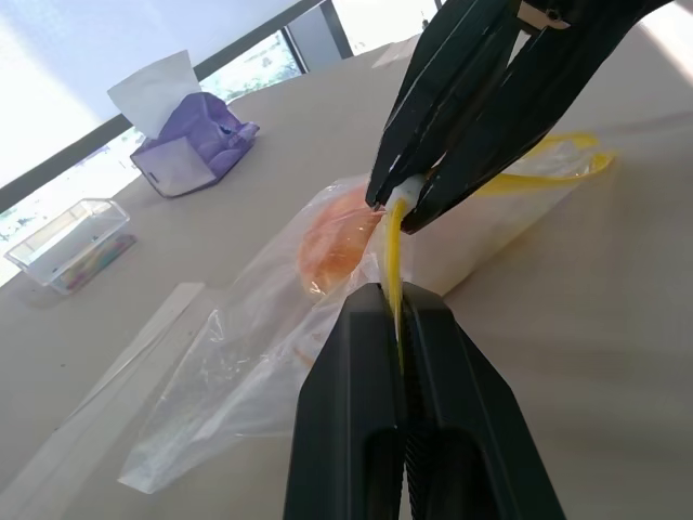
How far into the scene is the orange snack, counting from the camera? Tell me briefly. Around 199 millimetres.
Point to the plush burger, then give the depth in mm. I don't see the plush burger anywhere in the frame.
